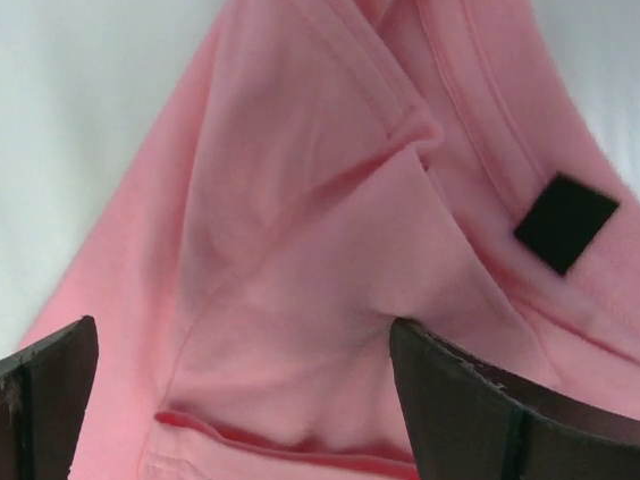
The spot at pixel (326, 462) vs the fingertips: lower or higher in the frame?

lower

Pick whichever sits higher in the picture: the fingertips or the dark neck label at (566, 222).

the dark neck label at (566, 222)

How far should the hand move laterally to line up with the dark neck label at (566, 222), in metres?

right by 0.080 m

